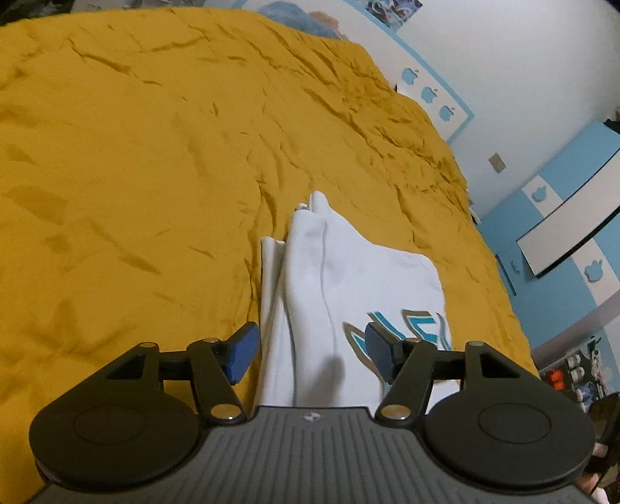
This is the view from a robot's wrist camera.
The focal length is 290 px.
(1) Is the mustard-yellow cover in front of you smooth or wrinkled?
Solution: The mustard-yellow cover is wrinkled, with creases across its surface.
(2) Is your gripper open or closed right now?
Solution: It is open.
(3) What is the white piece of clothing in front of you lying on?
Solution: The white piece of clothing is lying on a mustard-yellow bed cover.
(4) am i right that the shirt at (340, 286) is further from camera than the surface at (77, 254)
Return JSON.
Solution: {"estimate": true}
